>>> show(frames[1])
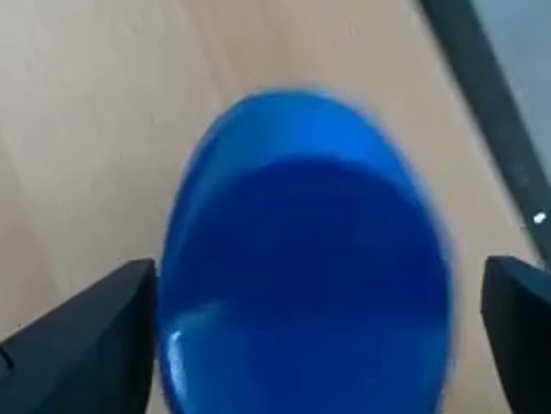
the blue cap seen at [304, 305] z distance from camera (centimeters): 8.5
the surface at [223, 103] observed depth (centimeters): 17.8
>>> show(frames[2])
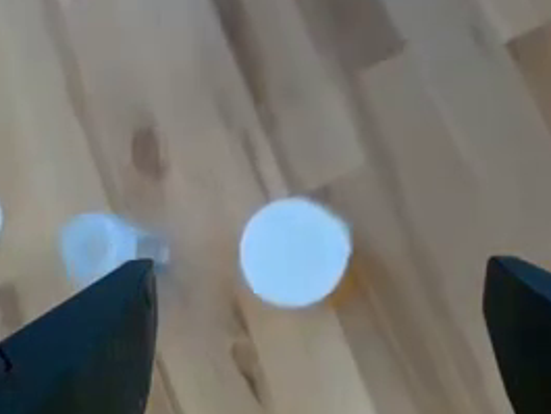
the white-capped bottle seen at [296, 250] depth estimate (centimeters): 28.0
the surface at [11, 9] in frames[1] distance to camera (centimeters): 17.9
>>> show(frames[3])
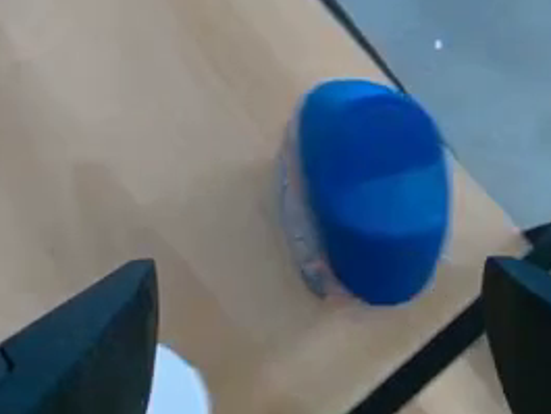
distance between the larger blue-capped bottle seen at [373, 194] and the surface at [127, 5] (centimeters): 15.6
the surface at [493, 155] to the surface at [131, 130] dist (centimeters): 122.4
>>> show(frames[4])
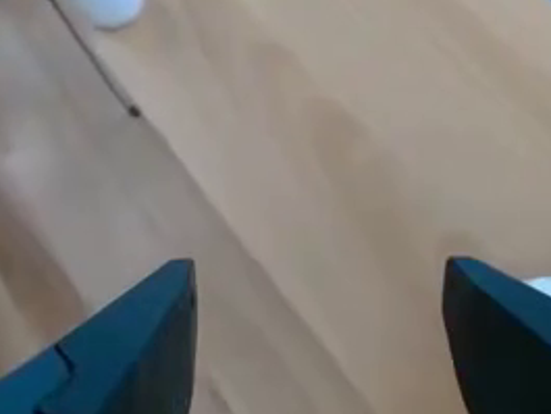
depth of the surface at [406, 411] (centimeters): 27.2
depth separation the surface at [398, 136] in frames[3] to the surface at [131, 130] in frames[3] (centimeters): 8.5
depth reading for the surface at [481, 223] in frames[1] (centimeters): 17.9
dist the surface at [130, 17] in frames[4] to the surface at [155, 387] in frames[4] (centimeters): 32.0
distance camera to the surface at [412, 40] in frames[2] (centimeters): 35.8
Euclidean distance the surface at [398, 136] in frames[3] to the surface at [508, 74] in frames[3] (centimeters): 135.1
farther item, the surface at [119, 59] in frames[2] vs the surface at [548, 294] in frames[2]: surface at [119, 59] in frames[2]
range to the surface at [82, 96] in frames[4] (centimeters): 54.4
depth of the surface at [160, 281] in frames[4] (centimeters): 9.6
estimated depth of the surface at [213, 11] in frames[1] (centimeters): 18.1
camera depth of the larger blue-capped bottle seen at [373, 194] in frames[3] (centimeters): 18.4
